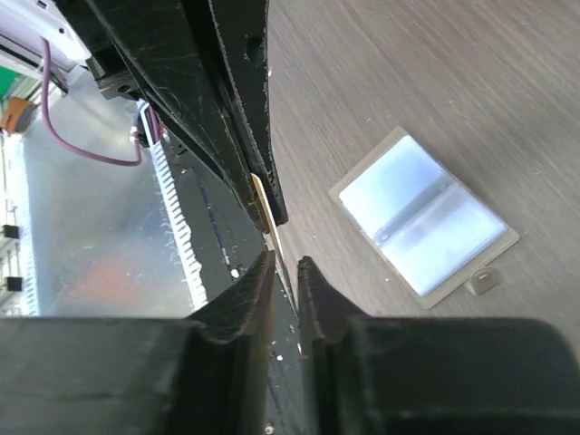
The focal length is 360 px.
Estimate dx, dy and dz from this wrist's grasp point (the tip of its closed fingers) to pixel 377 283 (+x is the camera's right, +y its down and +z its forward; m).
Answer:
(0.089, 0.048, 0.205)

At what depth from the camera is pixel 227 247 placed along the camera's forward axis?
1.485 feet

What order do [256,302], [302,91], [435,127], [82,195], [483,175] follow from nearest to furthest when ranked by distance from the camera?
[256,302] → [483,175] → [435,127] → [302,91] → [82,195]

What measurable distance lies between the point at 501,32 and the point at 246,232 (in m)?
0.344

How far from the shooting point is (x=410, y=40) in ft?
1.276

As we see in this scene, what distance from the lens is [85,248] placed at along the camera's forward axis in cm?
59.7

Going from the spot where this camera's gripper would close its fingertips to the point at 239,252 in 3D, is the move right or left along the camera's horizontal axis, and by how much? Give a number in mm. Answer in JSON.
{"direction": "left", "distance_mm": 62}

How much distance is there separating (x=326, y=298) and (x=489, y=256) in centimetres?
27.3

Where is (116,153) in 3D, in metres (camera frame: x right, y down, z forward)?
(-0.304, -0.110, 0.612)

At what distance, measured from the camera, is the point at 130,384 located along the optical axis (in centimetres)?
3.1

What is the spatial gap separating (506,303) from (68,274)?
647 mm

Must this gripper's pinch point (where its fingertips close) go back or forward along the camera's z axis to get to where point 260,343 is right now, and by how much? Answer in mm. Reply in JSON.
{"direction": "back", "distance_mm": 57}

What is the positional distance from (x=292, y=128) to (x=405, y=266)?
0.714 ft

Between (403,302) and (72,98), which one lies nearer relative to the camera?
(403,302)

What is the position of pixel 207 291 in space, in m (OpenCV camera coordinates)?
(-0.107, 0.095, 0.454)

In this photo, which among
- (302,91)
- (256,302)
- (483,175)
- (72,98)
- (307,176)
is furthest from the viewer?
(72,98)

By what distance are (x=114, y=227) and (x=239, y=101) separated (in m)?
0.523

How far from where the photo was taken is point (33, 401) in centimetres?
3.0

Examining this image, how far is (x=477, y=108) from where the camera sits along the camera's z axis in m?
0.341

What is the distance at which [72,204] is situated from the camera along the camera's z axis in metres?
0.644

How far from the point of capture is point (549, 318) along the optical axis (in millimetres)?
282

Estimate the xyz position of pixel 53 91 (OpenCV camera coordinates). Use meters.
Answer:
(-0.519, -0.274, 0.767)

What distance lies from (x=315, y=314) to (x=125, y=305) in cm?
51.8

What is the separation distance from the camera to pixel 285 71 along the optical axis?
0.466 metres

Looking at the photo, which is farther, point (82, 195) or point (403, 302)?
point (82, 195)

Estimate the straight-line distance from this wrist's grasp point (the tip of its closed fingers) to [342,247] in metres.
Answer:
0.238
